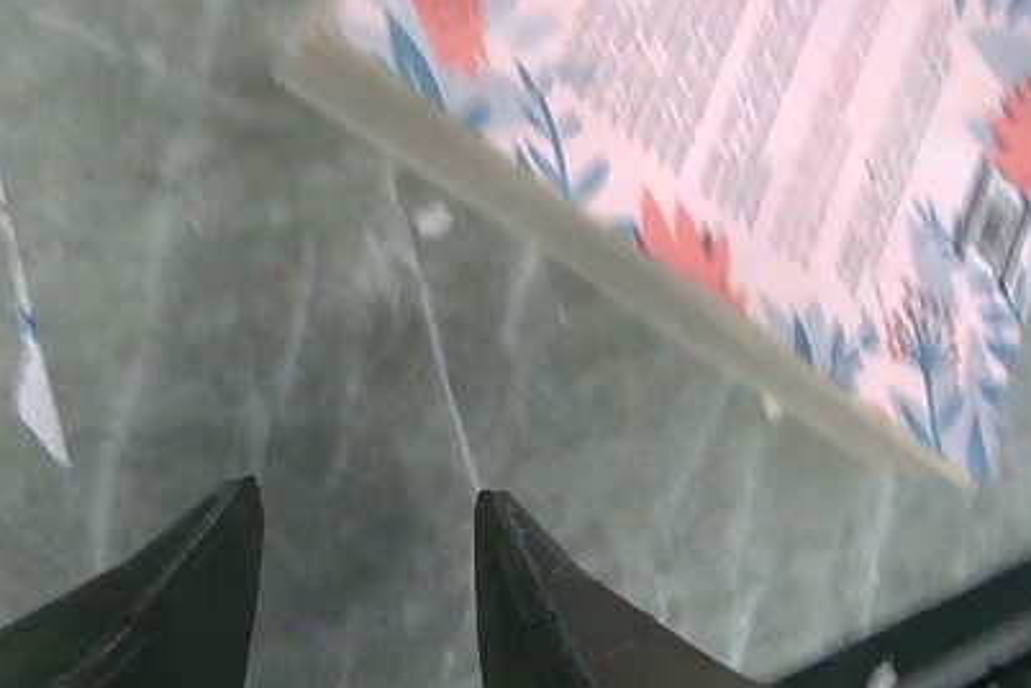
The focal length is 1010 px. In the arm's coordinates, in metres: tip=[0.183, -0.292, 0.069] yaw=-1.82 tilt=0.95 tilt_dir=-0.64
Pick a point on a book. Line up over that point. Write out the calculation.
Book: at (673, 14)
Going straight down, the gripper lands at: (241, 472)
Gap right in the picture ≈ 0.080 m
Gap up in the picture ≈ 0.095 m
Picture right, in the arm's axes = (cos(yaw), sin(yaw)) = (cos(-1.82), sin(-1.82)) = (-0.247, -0.969)
Picture up, in the arm's axes = (-sin(yaw), cos(yaw)) = (0.969, -0.247)
Move = gap right × picture right + gap up × picture up = 0.080 × (-0.247, -0.969) + 0.095 × (0.969, -0.247) = (0.072, -0.101) m
Target = tip + move = (0.183, -0.292) + (0.072, -0.101) = (0.255, -0.393) m
Length of the move = √(0.072² + (-0.101)²) = 0.124 m
Lined up to begin with (within 0.02 m)? 0.124 ≥ 0.02, so no
